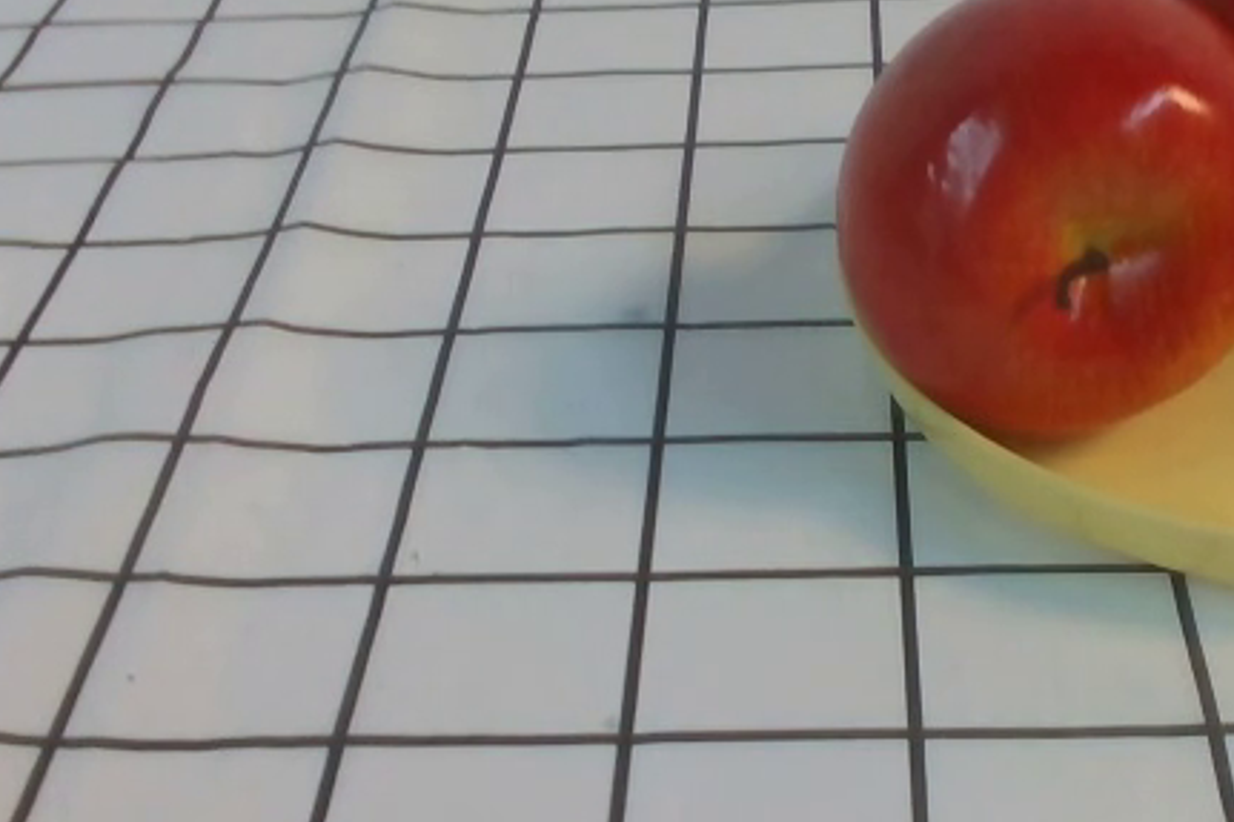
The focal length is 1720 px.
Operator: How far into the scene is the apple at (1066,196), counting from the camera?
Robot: 28.9 cm.
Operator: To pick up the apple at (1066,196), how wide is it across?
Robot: 8.1 cm.
